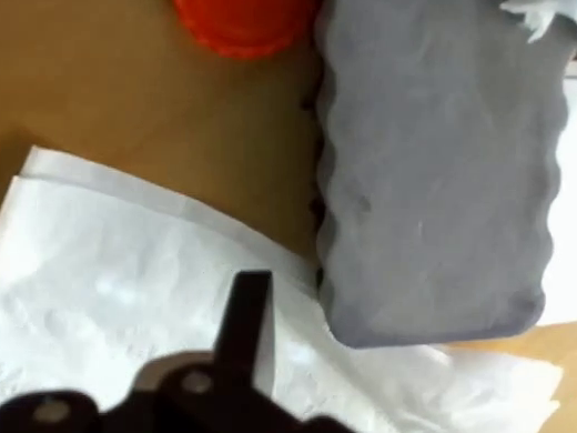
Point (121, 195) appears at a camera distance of 20.5 cm.
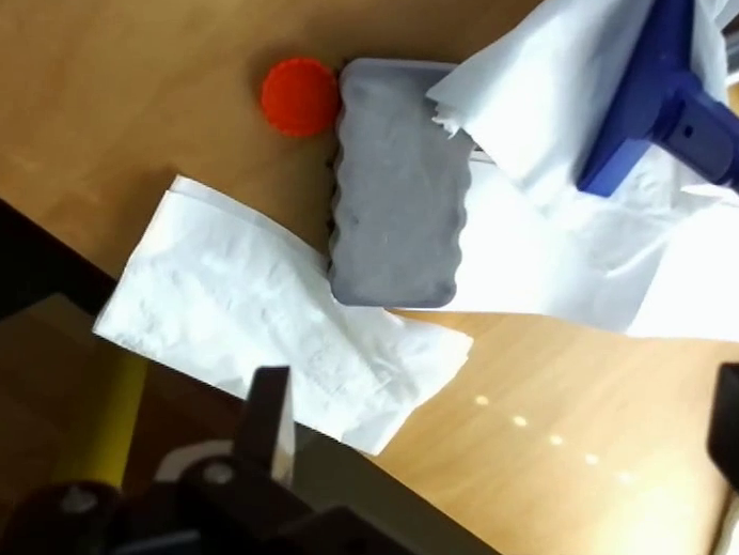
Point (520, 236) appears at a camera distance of 36.5 cm.
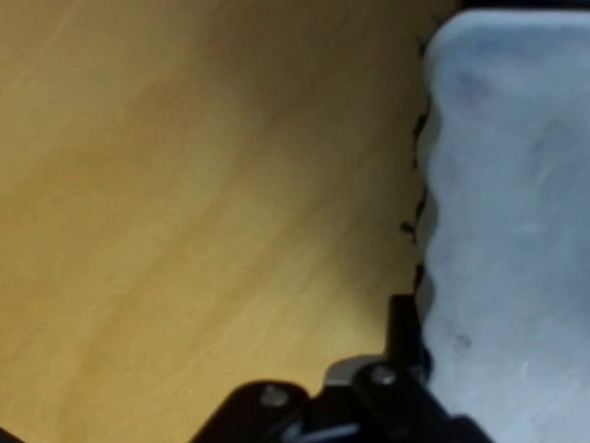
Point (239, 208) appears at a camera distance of 20.2 cm.
